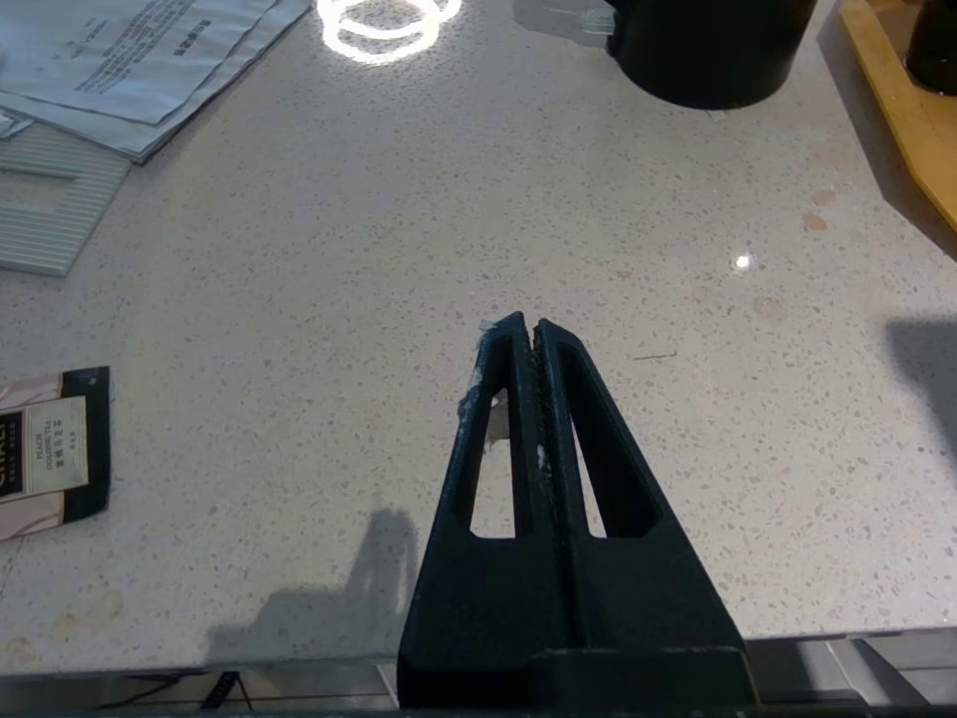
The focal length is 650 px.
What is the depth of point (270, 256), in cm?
40.6
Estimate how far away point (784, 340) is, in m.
0.375
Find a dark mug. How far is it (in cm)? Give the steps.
Position in the image: (702, 51)
Edges: (610, 54), (795, 54)
Size in pixels = 795 − 610 = 185 px
Actual size ≈ 12.8 cm
Distance from the camera = focal length × actual size / size in pixels = 650 × 12.8 / 185 = 45.0 cm
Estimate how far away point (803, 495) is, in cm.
33.1
